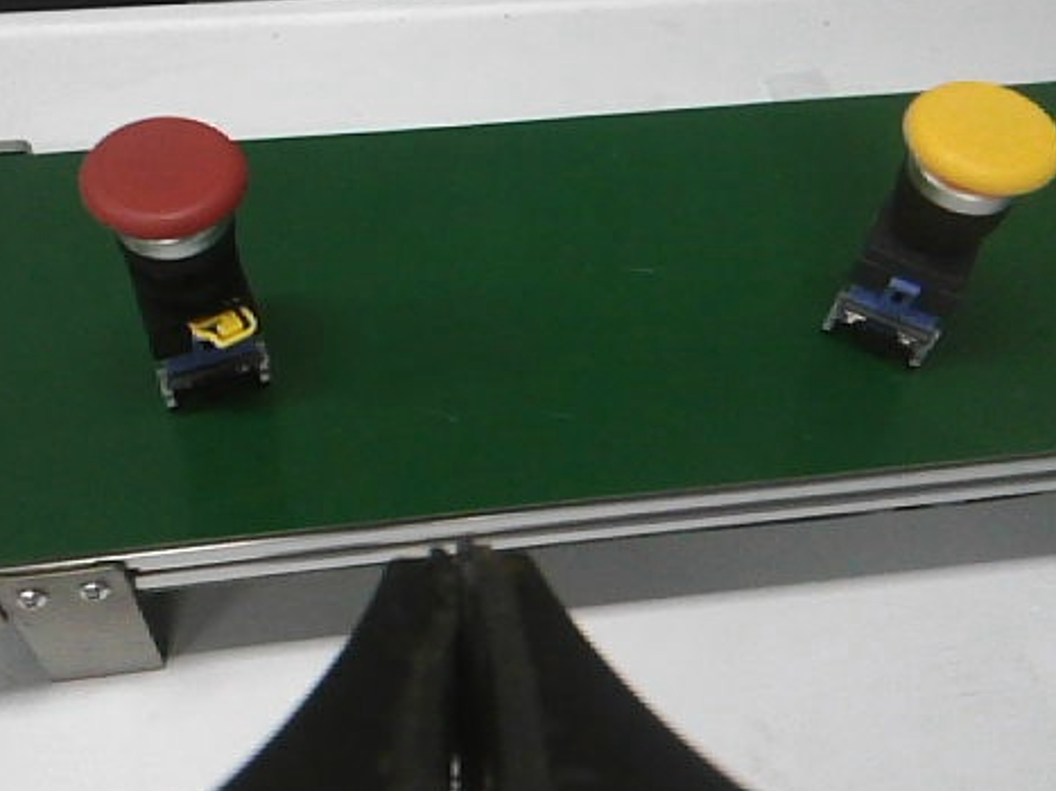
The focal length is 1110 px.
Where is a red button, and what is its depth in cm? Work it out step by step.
Location: (166, 177)
Opposite edges: (80, 178), (247, 178)
Size in the image = 247 - 80 = 167 px
Actual size: about 3.8 cm
Depth = focal length * actual size / size in the image = 1110 * 3.8 / 167 = 25.3 cm
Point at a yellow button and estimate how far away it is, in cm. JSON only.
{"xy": [980, 136], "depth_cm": 27.8}
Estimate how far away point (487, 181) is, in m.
0.37
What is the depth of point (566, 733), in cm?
7.9
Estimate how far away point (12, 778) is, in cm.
31.9
